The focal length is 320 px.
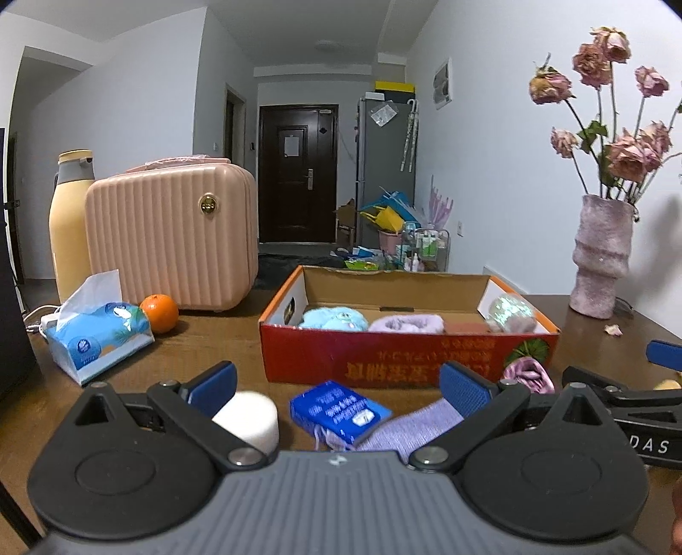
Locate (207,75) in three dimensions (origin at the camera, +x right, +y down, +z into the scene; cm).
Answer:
(-122.6, -194.6, 230.6)

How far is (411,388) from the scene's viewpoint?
321 mm

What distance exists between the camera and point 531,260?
107.6 cm

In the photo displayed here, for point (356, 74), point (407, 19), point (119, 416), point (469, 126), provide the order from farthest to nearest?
point (356, 74) → point (407, 19) → point (469, 126) → point (119, 416)

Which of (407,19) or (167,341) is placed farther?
(407,19)

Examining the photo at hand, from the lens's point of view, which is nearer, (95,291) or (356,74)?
(95,291)

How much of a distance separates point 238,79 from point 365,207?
7.680ft

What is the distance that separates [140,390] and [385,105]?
3.04m

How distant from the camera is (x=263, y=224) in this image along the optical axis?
474.3 centimetres

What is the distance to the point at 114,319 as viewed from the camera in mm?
328

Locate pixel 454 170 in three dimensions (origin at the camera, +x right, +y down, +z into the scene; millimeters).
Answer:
(746, -745, 1887)

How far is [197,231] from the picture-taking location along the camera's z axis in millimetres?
434

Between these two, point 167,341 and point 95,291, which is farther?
point 167,341

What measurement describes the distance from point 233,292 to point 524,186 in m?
1.18

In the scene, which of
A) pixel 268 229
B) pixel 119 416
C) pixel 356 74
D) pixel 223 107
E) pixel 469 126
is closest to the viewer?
pixel 119 416

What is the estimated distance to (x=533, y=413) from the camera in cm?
8.0

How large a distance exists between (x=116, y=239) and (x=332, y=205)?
4.41 m

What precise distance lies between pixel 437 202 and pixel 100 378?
7.552 ft

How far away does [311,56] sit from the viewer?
348.5cm

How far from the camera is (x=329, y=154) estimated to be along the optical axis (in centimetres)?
443.6

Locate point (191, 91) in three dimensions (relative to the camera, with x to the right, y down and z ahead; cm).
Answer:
(-125.8, -164.7, 213.7)

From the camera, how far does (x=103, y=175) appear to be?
2.29 meters

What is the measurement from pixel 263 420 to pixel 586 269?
624mm
